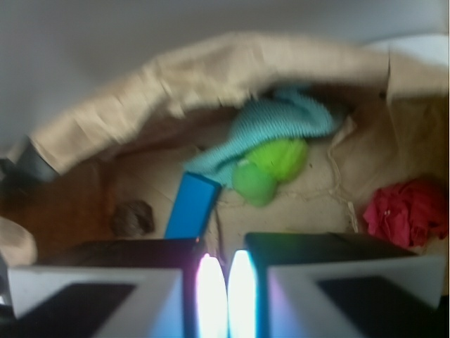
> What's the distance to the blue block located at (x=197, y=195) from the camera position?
23.1 centimetres.
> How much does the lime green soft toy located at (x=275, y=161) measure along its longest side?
6.5 centimetres.
